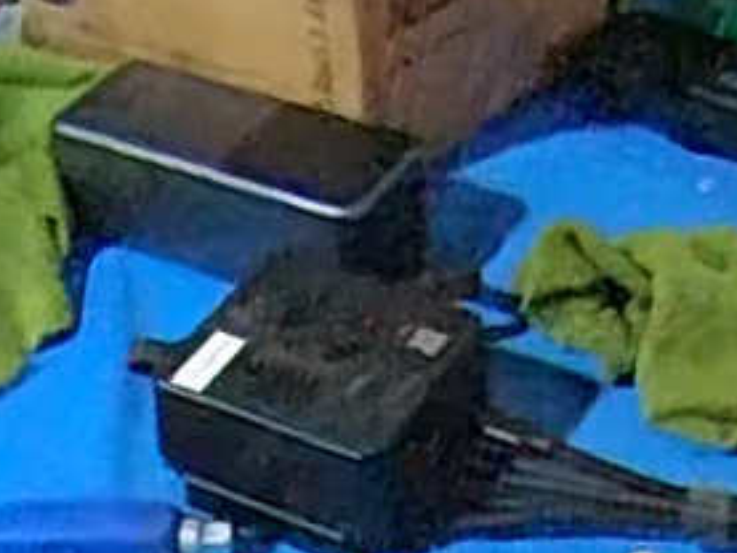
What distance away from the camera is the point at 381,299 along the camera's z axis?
1.749ft

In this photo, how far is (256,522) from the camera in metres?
0.503

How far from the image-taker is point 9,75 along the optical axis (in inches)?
26.55

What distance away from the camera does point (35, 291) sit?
0.602 metres

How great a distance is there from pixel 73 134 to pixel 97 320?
0.231 ft

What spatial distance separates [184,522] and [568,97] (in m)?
0.245

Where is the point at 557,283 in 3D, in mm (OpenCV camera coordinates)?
(62, 2, 565)

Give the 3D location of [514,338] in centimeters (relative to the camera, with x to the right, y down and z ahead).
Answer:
(4.9, 2.1, 57.6)

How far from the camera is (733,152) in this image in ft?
2.204

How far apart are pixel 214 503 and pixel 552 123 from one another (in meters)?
0.225

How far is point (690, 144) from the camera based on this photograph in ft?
2.194

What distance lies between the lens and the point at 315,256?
1.827 ft

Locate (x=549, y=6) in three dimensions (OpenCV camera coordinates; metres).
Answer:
(0.070, -0.105, 0.670)

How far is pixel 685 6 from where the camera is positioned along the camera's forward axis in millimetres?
708

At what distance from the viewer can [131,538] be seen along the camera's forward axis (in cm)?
50.1
